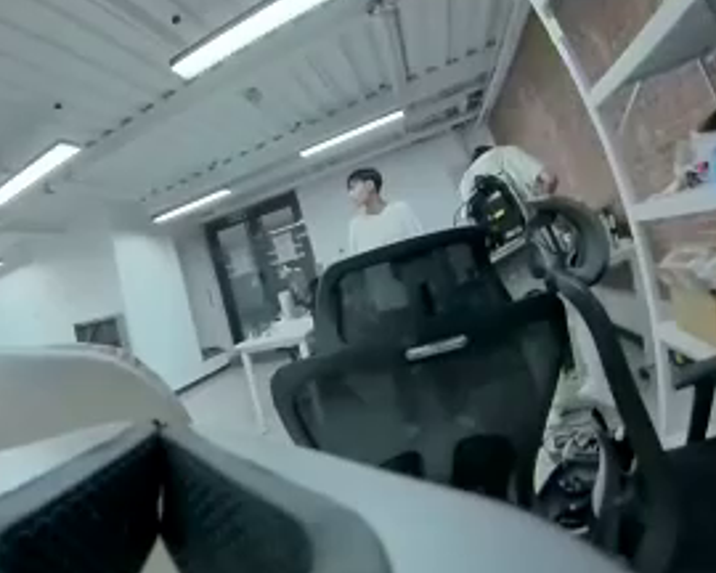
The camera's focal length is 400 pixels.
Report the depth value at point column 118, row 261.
384.7 cm.
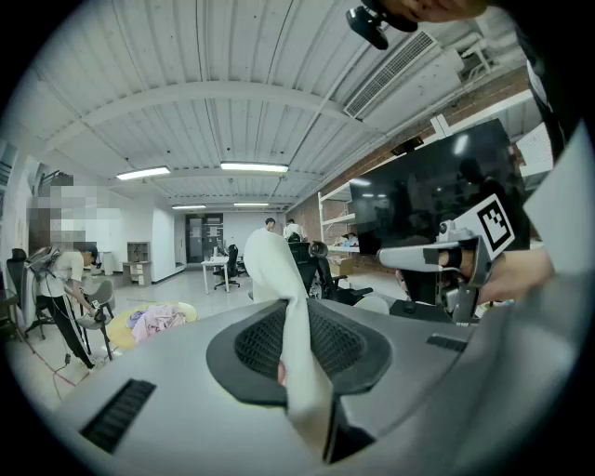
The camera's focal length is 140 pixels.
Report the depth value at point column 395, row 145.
151.2 cm.
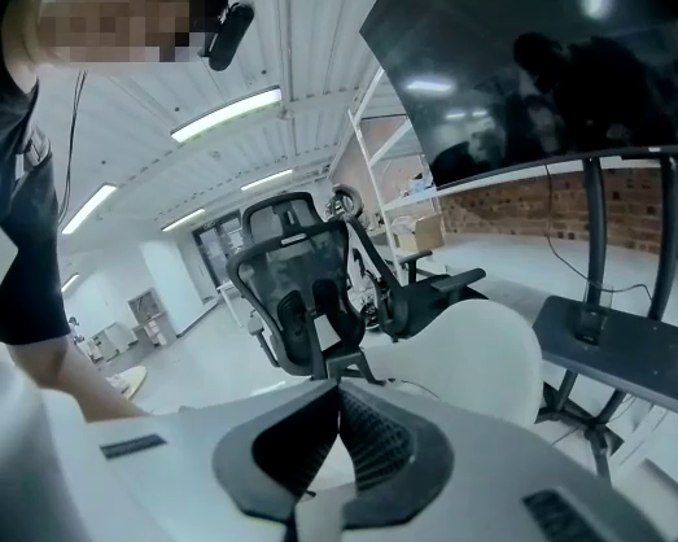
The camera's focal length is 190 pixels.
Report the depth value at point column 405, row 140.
115.0 cm.
